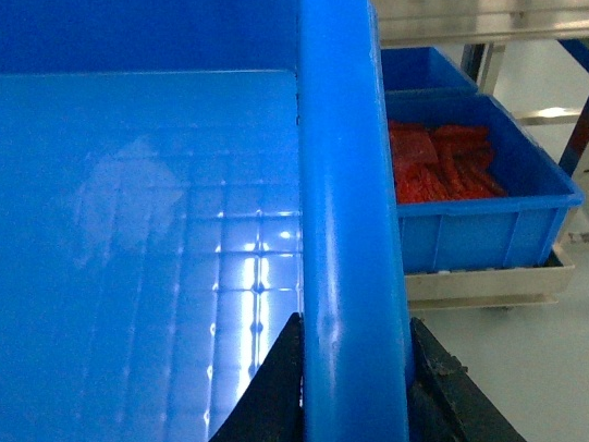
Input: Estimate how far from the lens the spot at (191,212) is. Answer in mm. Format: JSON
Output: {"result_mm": 254}
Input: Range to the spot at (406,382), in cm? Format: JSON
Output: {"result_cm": 8}
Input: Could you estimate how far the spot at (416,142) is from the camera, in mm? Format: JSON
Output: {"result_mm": 991}
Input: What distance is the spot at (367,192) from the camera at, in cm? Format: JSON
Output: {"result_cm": 8}
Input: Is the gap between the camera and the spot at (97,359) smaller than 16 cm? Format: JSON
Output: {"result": false}
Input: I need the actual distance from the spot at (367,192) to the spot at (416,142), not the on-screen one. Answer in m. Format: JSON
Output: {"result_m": 0.96}
